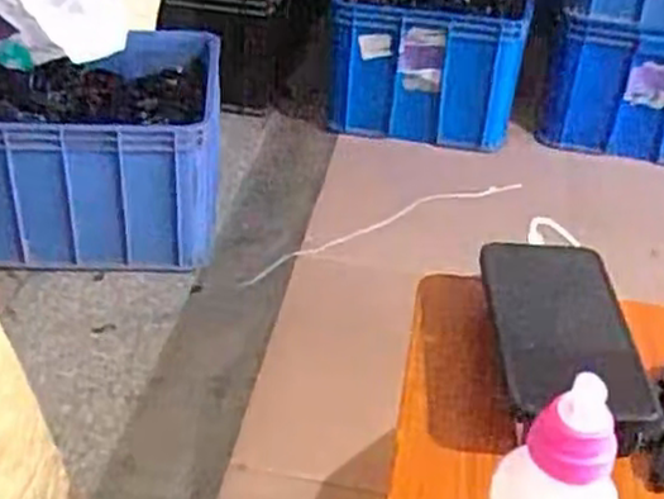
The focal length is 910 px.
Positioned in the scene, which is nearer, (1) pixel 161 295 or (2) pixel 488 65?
(1) pixel 161 295

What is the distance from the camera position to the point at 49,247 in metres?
1.712

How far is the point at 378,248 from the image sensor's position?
1.861 metres

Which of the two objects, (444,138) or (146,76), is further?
(444,138)

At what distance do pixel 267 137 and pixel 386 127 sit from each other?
311 mm

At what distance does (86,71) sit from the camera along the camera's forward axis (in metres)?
1.814

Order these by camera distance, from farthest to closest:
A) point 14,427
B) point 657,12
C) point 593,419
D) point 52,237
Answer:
1. point 657,12
2. point 52,237
3. point 14,427
4. point 593,419

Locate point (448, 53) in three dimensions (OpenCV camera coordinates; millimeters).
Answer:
(262, -442, 2057)

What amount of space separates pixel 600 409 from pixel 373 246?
1503mm

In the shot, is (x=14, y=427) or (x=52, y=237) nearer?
(x=14, y=427)

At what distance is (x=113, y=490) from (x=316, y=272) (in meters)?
0.628

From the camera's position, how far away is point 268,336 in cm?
167.9

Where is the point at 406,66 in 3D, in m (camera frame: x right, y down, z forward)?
(0.173, -0.426, 2.116)

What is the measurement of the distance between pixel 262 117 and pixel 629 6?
92.4 cm

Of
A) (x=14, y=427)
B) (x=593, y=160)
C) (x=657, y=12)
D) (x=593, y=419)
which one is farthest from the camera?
(x=593, y=160)

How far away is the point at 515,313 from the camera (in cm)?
59.7

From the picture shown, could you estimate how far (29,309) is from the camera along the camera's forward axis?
5.387 feet

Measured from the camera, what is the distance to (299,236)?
5.932 ft

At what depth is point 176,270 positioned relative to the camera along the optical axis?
1772 mm

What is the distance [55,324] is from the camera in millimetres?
1609

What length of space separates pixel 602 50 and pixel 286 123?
30.74 inches

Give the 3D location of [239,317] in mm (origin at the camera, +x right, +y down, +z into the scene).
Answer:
(-177, 129, 1727)

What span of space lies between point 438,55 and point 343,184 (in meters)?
0.371
